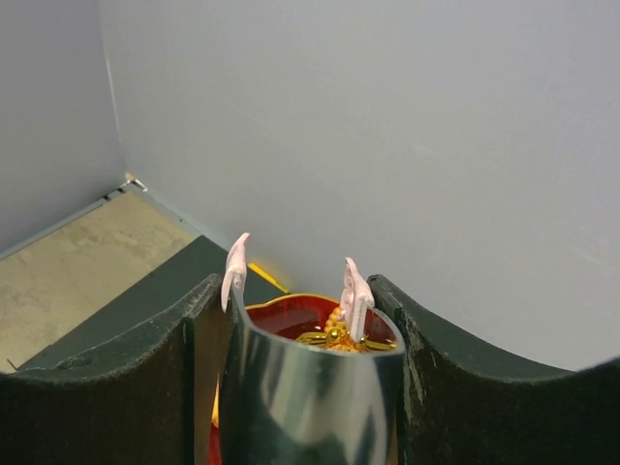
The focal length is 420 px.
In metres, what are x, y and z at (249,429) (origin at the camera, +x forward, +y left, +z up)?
(0.096, 0.014, -0.046)

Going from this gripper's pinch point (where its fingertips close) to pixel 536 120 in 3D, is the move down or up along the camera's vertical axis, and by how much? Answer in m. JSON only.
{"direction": "up", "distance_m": 0.109}

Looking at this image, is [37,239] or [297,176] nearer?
[297,176]

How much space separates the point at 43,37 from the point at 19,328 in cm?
37.7

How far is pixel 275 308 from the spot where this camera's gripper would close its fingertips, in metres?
0.132

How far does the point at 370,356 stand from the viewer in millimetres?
91

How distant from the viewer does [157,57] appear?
570 mm

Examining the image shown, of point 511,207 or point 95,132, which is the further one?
point 95,132

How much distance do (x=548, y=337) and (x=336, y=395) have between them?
0.426m

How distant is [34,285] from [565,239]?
0.645 m

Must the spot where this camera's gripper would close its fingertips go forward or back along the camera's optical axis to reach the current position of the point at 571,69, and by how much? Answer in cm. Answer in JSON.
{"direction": "forward", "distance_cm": 16.6}

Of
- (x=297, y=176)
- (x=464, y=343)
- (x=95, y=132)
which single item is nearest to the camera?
(x=464, y=343)

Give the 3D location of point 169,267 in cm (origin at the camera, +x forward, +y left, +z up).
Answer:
(57.8, 19.5, -4.9)

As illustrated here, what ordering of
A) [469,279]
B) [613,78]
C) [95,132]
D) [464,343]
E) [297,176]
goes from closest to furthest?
[464,343] < [613,78] < [469,279] < [297,176] < [95,132]

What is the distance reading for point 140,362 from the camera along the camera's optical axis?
0.072 m

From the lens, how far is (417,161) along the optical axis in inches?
16.74

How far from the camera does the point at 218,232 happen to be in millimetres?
692

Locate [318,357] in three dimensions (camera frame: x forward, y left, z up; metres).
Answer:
(0.090, -0.002, -0.027)

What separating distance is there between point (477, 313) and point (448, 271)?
5.8 cm

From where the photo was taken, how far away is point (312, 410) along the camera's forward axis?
9.0 cm

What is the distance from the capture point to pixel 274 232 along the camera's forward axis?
610 mm

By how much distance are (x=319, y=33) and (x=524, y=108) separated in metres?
0.205

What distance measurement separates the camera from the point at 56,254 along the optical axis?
0.614 meters

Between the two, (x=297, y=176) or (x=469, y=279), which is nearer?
(x=469, y=279)

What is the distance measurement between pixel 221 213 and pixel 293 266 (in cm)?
14.7

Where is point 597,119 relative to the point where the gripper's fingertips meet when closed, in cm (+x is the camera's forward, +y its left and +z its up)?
(17.2, -22.2, 10.3)

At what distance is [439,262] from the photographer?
0.468m
